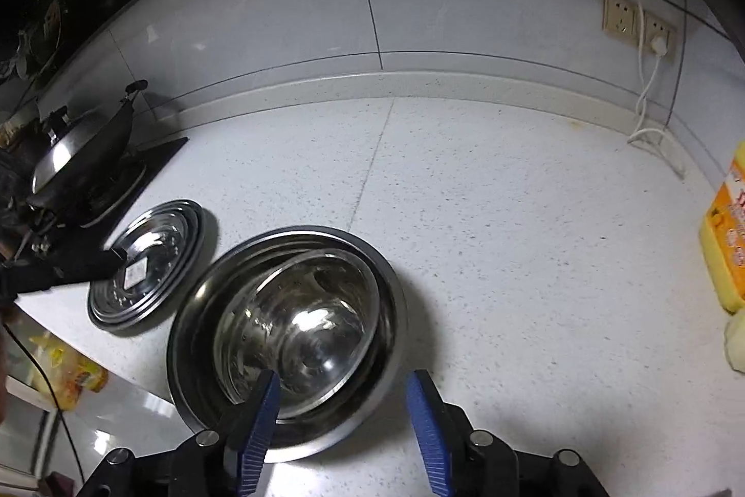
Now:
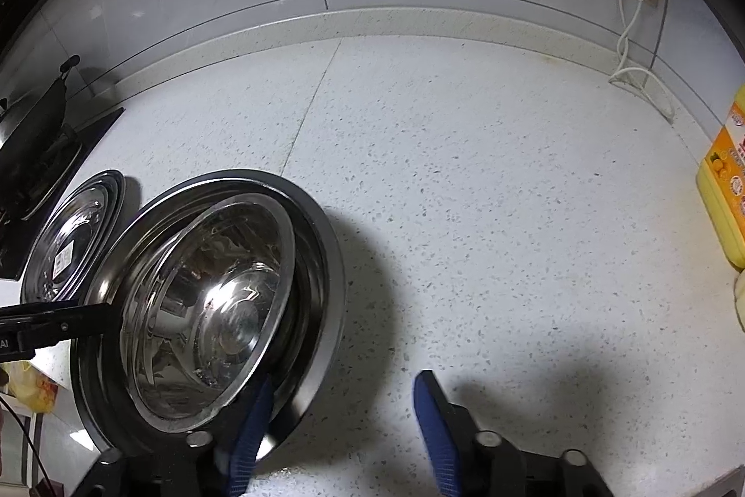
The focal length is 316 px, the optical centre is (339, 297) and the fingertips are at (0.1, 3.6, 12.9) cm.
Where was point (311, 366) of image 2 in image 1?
[378, 384]
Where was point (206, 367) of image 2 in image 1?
[289, 377]
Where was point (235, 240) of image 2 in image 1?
[323, 281]
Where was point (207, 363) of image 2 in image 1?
[290, 374]
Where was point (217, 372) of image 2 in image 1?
[300, 382]
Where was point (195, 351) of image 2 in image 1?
[279, 363]
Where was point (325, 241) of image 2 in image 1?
[394, 292]
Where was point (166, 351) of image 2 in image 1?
[256, 361]
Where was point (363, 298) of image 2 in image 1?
[414, 334]
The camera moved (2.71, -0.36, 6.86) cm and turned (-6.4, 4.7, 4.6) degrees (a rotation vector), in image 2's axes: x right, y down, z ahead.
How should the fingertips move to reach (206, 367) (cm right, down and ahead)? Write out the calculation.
In image 1: (289, 377)
Lens distortion: too large to triangulate
Depth by eye ≈ 18.0 cm
Right of the camera ≈ -8.3 cm
Down from the camera ≈ 4.4 cm
From the fingertips = (right, down, depth) - fingertips = (-8.3, 4.4, 18.0) - (0.1, 3.6, 12.9) = (-8.4, 0.8, 5.1) cm
If I closed now, would that point be between the fingertips? no
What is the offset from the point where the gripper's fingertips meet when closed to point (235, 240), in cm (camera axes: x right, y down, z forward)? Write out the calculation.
In image 1: (323, 281)
Lens distortion: too large to triangulate
Depth by eye ≈ 18.7 cm
Right of the camera ≈ -6.5 cm
Down from the camera ≈ -3.5 cm
From the fingertips = (right, down, depth) - fingertips = (-6.5, -3.5, 18.7) - (0.1, 3.6, 12.9) = (-6.6, -7.1, 5.8) cm
If I closed now, would that point be between the fingertips? no
